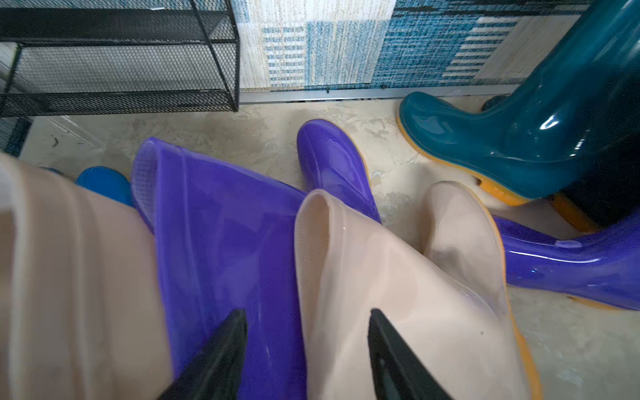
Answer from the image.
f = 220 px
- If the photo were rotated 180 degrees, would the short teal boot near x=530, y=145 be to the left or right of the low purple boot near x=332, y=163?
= left
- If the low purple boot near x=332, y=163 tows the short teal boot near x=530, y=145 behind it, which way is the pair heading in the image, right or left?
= left
